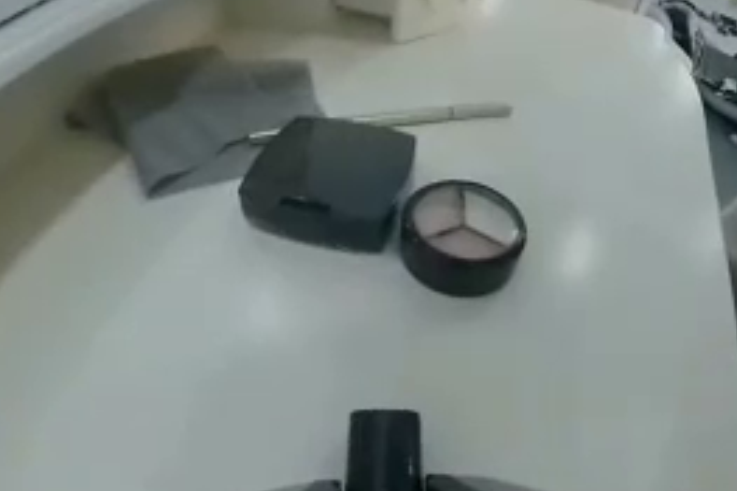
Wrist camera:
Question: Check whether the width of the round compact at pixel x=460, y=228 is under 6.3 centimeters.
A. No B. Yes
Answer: B.

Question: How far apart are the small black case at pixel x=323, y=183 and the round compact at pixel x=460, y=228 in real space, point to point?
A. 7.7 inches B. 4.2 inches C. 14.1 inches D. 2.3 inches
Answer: D.

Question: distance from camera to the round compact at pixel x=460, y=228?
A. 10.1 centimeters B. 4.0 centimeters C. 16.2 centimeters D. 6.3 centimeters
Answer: C.

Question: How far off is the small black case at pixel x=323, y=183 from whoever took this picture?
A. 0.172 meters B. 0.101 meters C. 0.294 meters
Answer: A.

